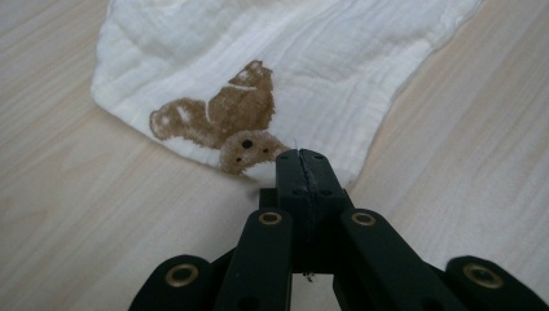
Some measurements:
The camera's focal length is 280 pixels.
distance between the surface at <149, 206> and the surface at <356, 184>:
105 mm
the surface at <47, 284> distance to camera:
134 mm
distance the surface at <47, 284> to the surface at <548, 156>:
250 mm
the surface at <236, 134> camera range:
150 mm
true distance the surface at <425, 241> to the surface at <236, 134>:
105 mm
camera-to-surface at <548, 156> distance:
136 mm
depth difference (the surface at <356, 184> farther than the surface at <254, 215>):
64 mm
